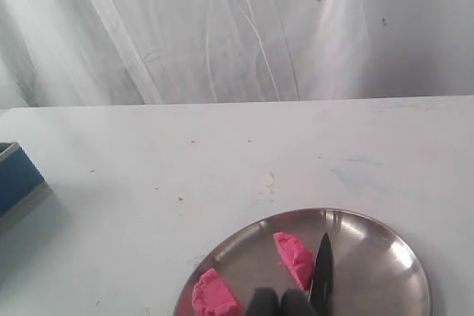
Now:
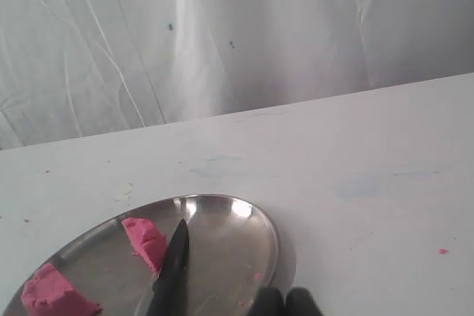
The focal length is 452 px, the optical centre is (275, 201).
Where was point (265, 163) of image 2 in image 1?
[411, 178]
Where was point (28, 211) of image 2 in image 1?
[179, 188]
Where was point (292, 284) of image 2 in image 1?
out of view
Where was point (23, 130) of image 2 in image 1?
[163, 82]
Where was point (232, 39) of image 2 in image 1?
[383, 17]
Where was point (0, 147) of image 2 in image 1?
[142, 98]
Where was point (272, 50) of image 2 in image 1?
[426, 31]
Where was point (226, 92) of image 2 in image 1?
[366, 69]
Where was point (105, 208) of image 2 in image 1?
[249, 200]
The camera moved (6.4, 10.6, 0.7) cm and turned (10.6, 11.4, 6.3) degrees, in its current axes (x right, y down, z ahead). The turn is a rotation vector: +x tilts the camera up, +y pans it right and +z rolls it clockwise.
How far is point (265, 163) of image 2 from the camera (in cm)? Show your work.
Match in image 1: (411, 178)
Lens distortion: small
Without the rotation = (411, 178) rotated by (-10.6, -11.4, -6.3) degrees = (319, 252)
Shift in y = 252 - 163 = 89 px
Pixels from centre = 252 - 201 = 51 px
Depth = (focal length · move down - pixels from centre · move ahead) / shift = (452 · 10.6 - 51 · 0.7) / 89 = (4791.2 - 35.7) / 89 = 4755.5 / 89 = 53.4 cm
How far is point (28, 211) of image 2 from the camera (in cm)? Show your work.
Match in image 1: (179, 188)
Lens distortion: small
Without the rotation = (179, 188) rotated by (-10.6, -11.4, -6.3) degrees = (81, 291)
Shift in y = 291 - 211 = 80 px
Pixels from centre = 291 - 201 = 90 px
Depth = (focal length · move down - pixels from centre · move ahead) / shift = (452 · 10.6 - 90 · 0.7) / 80 = (4791.2 - 63) / 80 = 4728.2 / 80 = 59.1 cm
